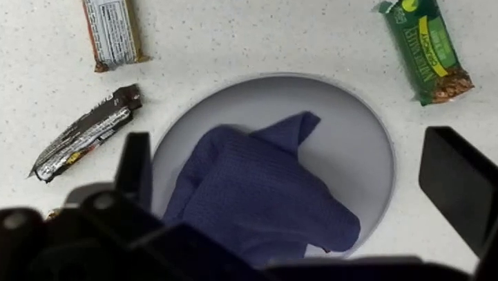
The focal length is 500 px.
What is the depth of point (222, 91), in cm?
48.4
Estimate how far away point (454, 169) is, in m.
0.140
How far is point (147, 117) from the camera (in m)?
0.502
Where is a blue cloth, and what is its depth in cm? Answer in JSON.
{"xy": [260, 195], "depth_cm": 46.8}
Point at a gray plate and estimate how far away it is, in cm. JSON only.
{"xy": [353, 147], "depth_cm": 52.5}
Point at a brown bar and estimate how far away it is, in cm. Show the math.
Position in the image: (86, 133)
Edges: (30, 176), (140, 93)
Size in pixels = √((140 - 30)² + (176 - 93)²) = 138 px
Real size ≈ 13.7 cm
Distance = focal length × real size / size in pixels = 500 × 13.7 / 138 = 49.6 cm
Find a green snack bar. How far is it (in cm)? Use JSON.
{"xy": [425, 43], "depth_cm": 46.3}
